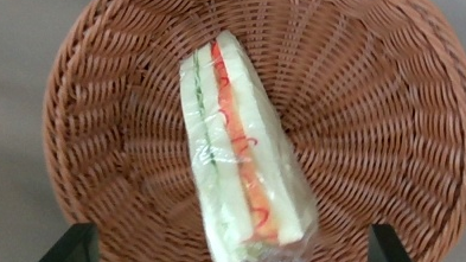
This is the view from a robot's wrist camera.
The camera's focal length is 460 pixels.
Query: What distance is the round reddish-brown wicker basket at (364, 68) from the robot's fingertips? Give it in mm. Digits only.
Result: 191
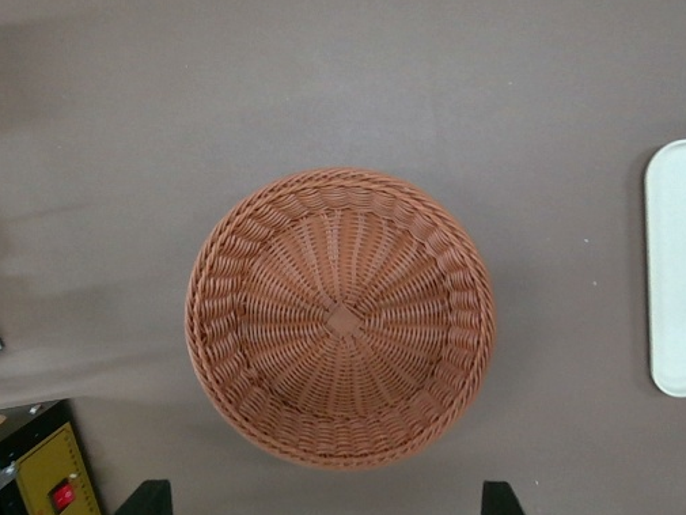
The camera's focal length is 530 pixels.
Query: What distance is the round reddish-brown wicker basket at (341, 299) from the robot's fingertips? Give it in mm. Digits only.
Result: 381
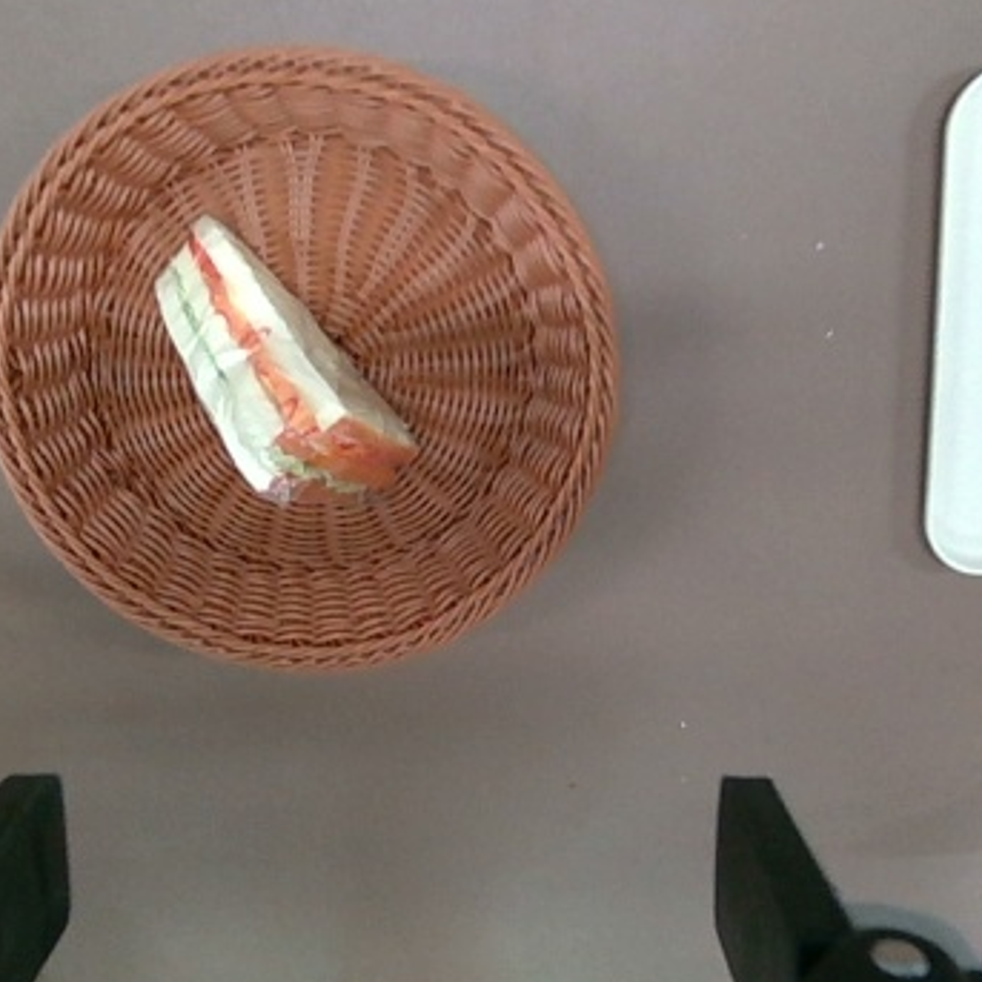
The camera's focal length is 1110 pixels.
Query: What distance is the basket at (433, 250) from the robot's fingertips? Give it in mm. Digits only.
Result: 400
